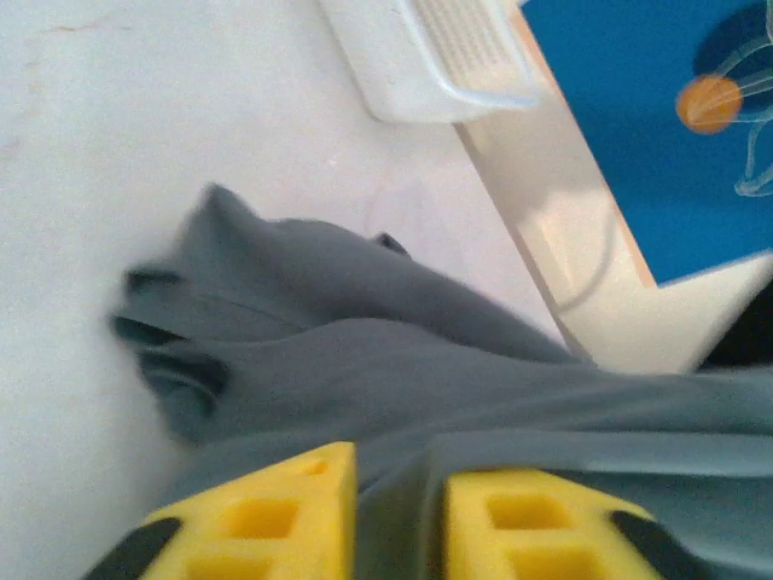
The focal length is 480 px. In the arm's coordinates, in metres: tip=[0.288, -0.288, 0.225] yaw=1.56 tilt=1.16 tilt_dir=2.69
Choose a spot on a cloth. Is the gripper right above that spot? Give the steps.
Cloth: pixel (254, 383)
Going straight down, the gripper lands at: (395, 466)
Offset right in the image: about 0.035 m (measured in the arm's xy plane; from this camera angle, the point appears left of the landing spot)
Offset up in the image: about 0.059 m
Image right, in the arm's axes = (cos(yaw), sin(yaw)) = (cos(1.56), sin(1.56)) = (0.011, 1.000)
Image up, in the arm's axes = (-sin(yaw), cos(yaw)) = (-1.000, 0.011)
Move = offset right * image right + offset up * image up = 0.035 * (0.011, 1.000) + 0.059 * (-1.000, 0.011) = (-0.059, 0.036) m
Goal = tip + move = (0.288, -0.288) + (-0.059, 0.036) = (0.229, -0.252) m
Distance to move = sqrt((-0.059)^2 + 0.036^2) = 0.069 m
Lined up (within 0.02 m)? 0.069 >= 0.02, so no
